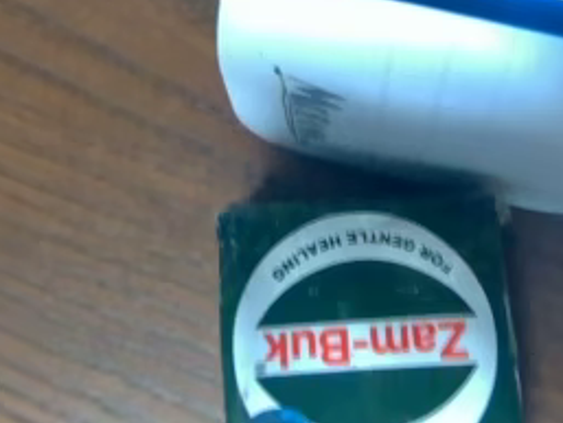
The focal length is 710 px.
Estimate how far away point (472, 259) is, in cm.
15.2
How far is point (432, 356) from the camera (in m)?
0.146
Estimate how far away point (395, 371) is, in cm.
14.6
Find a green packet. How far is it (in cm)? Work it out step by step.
Pixel: (371, 380)
Endpoints: (225, 357), (514, 344)
Span in the image = √((514 - 225)² + (357 - 344)²) = 289 px
True span ≈ 6.0 cm
Distance = focal length · true span / span in the image = 710 · 6.0 / 289 = 14.7 cm
